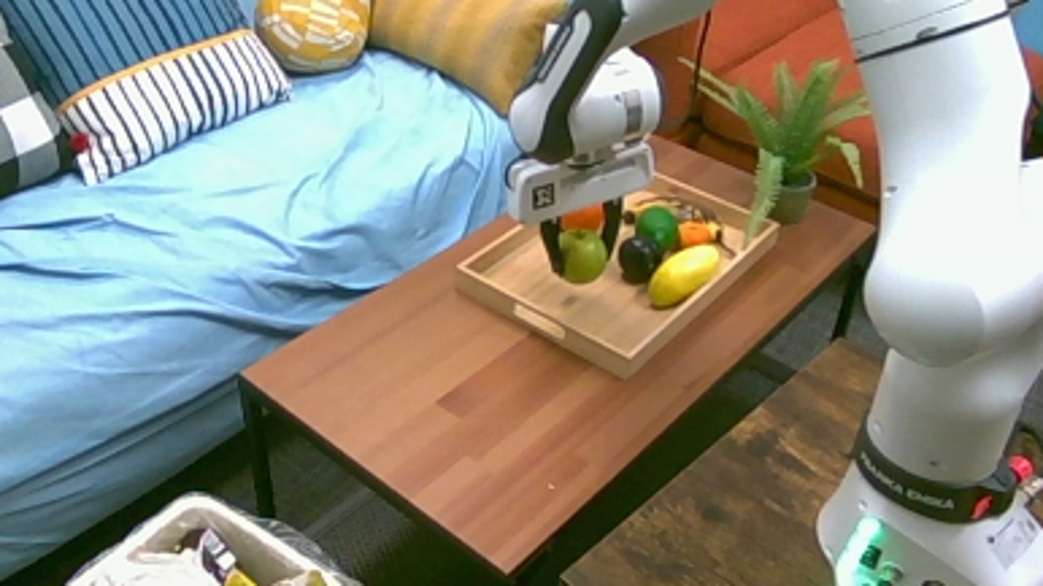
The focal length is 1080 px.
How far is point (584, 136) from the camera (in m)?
1.170
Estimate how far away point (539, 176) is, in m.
1.323
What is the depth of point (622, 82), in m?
1.185
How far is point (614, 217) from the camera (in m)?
1.410
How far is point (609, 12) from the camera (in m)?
1.030
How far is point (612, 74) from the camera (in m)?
1.191
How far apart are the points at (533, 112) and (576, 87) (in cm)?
7.6
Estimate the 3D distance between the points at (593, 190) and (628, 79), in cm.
21.1
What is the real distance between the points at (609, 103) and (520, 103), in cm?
9.7
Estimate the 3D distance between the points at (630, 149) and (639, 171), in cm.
4.4
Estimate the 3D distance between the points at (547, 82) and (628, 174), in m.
0.284
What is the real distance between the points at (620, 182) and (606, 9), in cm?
38.0
